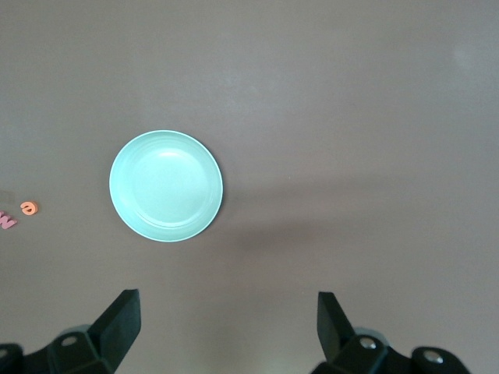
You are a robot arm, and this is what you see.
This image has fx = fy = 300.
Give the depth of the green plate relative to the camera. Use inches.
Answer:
21.5
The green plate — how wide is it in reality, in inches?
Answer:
7.8
